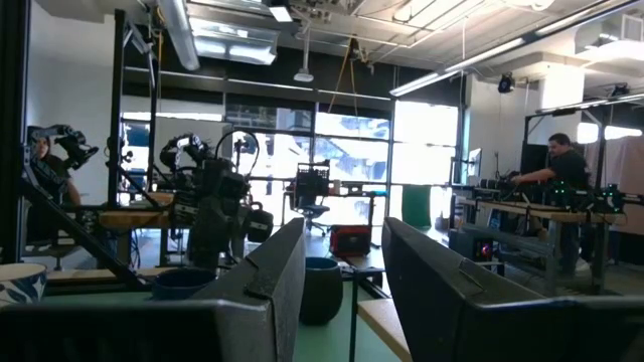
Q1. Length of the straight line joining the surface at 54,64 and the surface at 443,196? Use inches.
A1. Best guess: 178.2 inches.

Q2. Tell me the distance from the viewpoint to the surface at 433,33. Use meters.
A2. The depth is 3.692 meters.

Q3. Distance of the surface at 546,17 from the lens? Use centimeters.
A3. Looks like 328.0 centimeters.

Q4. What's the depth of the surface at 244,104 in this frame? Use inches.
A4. 168.8 inches from the camera.

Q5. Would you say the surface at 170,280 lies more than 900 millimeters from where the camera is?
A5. No

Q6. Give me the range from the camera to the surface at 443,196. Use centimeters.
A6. It's 444.1 centimeters away.

